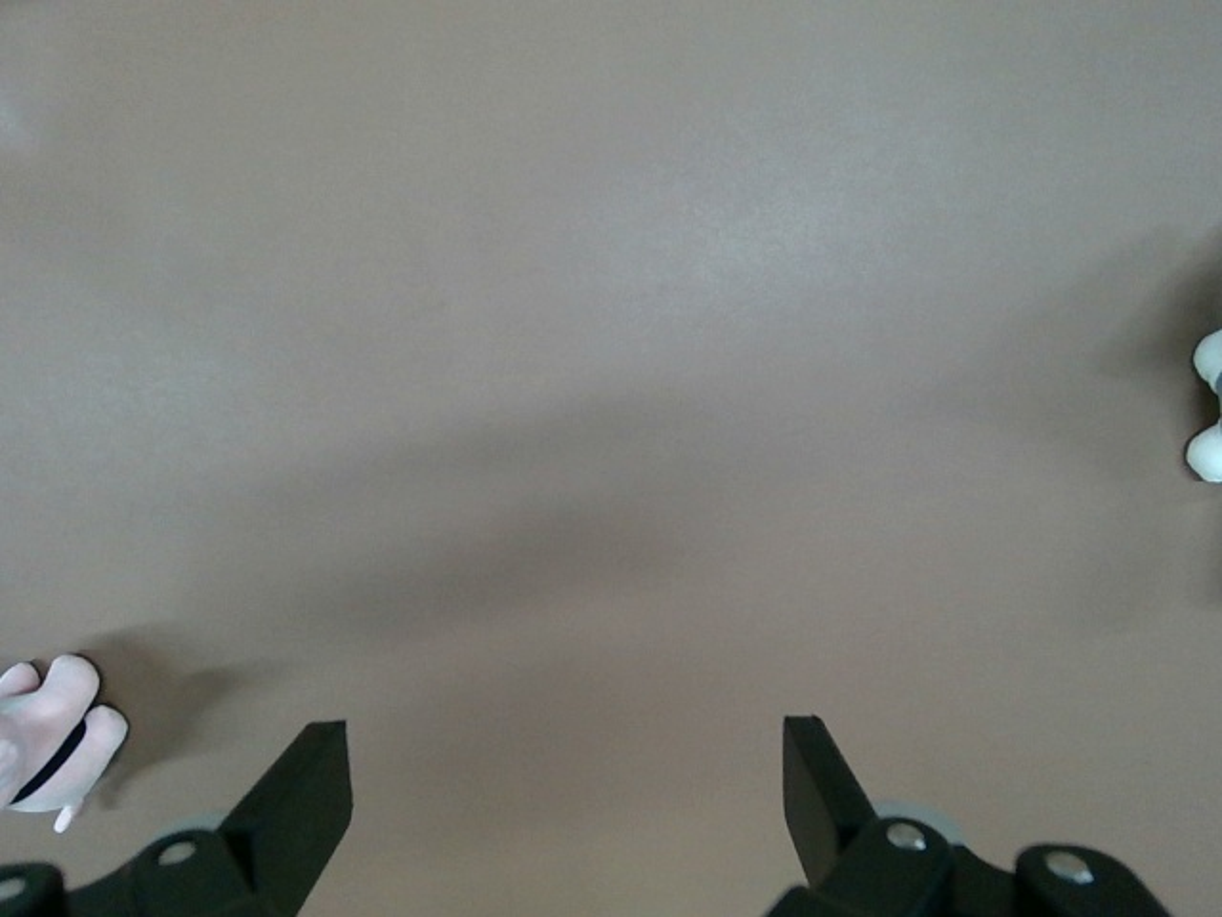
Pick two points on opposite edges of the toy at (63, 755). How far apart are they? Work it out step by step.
Physical size ~ 15.0 cm
Opposite edges: (63, 656), (63, 830)
Size in the image = 830 - 656 = 174 px
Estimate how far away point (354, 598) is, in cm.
60.0
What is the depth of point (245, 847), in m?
0.112
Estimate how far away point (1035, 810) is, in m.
0.610
